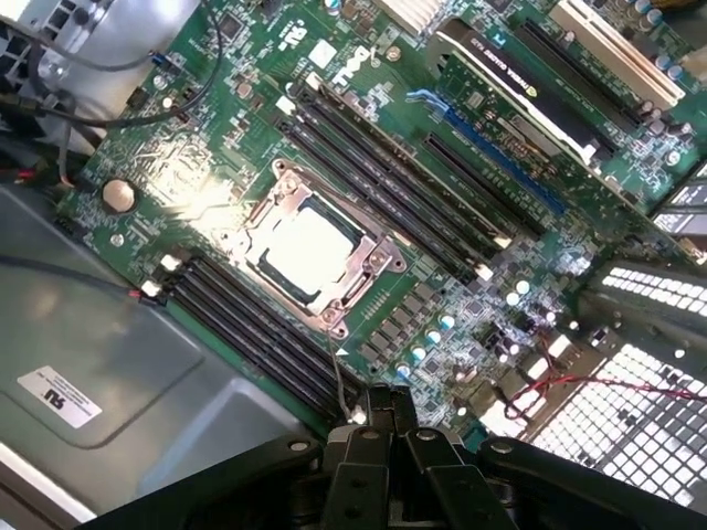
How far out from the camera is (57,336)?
20.0 centimetres

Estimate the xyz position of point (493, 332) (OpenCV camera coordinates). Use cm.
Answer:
(8.5, 3.8, 26.3)

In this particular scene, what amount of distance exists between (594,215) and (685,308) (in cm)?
6.3

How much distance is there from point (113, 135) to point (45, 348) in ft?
0.470

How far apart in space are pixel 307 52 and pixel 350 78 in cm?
3.0

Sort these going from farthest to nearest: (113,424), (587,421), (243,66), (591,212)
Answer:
(587,421) > (243,66) > (591,212) > (113,424)

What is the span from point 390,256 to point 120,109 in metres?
0.199

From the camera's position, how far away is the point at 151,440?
18.8 cm

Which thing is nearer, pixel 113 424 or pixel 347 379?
pixel 113 424

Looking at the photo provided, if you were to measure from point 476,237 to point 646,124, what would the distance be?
0.117m

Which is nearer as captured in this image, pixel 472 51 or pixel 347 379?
pixel 472 51

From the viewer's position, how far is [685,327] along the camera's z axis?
0.179 metres

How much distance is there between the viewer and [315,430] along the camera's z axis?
0.936ft

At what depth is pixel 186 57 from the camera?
10.23 inches

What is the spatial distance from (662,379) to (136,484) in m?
0.229

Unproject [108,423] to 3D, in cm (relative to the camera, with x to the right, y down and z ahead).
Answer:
(-10.2, 6.4, 17.9)

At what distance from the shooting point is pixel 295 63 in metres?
0.257

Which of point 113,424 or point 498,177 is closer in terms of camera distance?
point 113,424

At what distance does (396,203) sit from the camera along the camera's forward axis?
0.858 feet

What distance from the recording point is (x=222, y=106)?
263 mm

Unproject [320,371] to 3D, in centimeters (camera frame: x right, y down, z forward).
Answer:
(-2.0, 6.5, 27.7)

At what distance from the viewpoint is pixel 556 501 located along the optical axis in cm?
8.6

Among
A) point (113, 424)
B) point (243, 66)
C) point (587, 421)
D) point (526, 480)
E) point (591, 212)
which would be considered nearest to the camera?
point (526, 480)
